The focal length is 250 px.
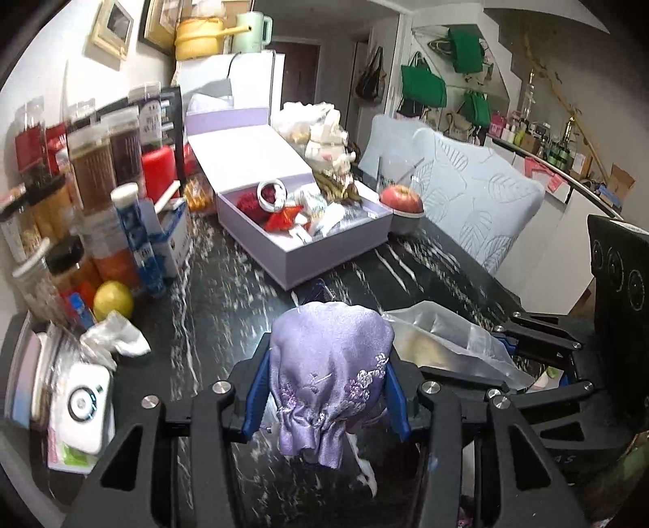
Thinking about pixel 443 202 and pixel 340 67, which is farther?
pixel 340 67

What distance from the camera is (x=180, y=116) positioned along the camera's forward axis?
377 mm

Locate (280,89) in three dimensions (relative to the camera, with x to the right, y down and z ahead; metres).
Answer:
(-0.204, -0.879, 0.931)

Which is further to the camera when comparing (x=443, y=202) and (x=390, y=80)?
(x=390, y=80)

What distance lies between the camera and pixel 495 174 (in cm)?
50.0

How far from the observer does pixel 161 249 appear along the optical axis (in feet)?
0.896

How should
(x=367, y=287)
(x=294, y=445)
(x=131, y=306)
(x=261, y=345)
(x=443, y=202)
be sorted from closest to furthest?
(x=294, y=445) < (x=261, y=345) < (x=131, y=306) < (x=367, y=287) < (x=443, y=202)

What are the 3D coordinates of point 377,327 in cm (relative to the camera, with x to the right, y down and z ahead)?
(2.4, 2.3, 10.6)

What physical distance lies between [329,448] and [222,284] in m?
0.273

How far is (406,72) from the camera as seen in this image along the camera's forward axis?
4.665 feet

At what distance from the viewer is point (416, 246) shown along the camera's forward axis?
435 mm

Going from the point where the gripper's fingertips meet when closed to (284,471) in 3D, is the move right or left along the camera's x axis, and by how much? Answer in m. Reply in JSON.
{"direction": "left", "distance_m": 0.031}

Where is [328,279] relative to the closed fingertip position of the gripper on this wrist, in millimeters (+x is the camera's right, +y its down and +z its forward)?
(8, -29, 209)

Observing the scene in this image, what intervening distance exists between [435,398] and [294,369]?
0.052 meters

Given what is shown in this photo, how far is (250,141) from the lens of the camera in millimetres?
501

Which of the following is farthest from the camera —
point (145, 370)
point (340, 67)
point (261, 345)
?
point (340, 67)

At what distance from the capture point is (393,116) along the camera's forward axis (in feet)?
5.797

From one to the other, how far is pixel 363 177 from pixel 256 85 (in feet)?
2.412

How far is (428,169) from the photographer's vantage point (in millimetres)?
645

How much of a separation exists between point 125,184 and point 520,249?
188.7 cm

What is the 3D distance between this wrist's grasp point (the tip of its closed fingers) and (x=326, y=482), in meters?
0.133

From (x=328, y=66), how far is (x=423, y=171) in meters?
3.493

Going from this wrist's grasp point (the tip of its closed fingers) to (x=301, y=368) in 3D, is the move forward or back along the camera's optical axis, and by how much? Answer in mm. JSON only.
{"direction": "back", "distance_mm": 43}

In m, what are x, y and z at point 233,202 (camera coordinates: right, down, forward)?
(-0.166, -0.133, 0.425)

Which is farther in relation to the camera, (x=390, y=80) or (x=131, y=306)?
(x=390, y=80)

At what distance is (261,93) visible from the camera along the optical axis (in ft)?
2.982

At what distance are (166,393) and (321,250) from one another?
250mm
